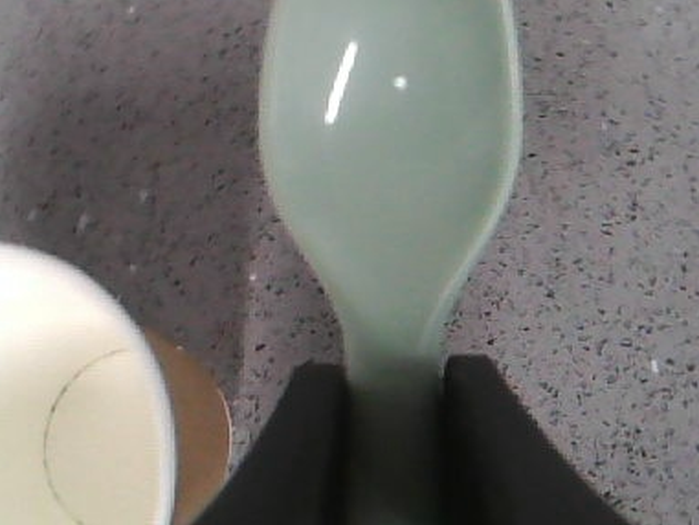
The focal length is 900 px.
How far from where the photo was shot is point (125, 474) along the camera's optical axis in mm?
292

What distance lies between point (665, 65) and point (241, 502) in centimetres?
26.3

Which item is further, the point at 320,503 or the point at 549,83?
the point at 549,83

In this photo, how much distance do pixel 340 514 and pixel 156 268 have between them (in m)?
0.213

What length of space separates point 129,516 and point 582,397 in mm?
146

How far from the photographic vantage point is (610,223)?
29.6 centimetres

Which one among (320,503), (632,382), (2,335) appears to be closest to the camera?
(320,503)

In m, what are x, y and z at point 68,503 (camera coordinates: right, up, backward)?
(-0.087, -0.074, -0.294)

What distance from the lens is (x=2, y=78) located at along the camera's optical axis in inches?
12.53

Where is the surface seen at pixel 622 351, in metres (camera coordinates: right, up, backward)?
(0.088, -0.029, -0.291)

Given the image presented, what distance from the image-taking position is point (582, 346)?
29.2cm

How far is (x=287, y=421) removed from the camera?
10.0 centimetres

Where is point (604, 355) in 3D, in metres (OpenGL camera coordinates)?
(0.082, -0.030, -0.291)

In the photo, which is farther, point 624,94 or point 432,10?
point 624,94

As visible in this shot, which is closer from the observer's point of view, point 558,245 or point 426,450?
point 426,450

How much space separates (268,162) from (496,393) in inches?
2.03

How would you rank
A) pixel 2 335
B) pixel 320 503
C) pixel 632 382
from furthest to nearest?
pixel 632 382 > pixel 2 335 > pixel 320 503

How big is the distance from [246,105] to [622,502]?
17.7 cm

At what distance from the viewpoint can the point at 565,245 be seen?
29.6cm

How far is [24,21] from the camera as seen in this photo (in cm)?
32.1

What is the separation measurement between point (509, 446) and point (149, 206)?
0.233 metres

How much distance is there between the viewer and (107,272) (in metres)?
0.306

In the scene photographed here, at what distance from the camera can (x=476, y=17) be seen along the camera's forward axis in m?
0.138
